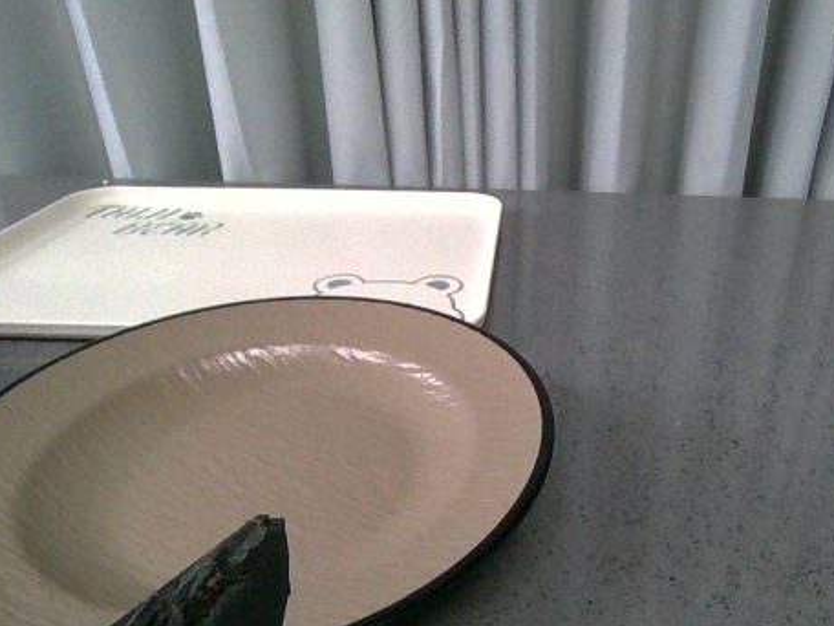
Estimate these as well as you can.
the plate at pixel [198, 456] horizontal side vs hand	Left.
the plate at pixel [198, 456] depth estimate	306 mm.
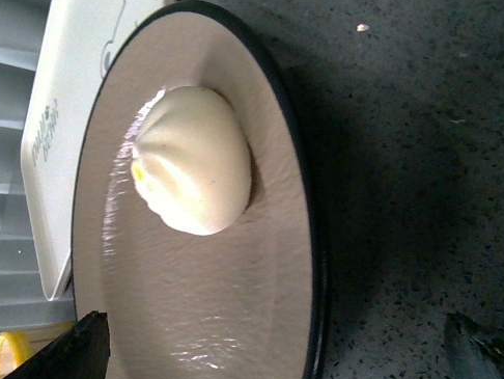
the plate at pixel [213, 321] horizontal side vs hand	Left.
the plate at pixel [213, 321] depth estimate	202 mm.
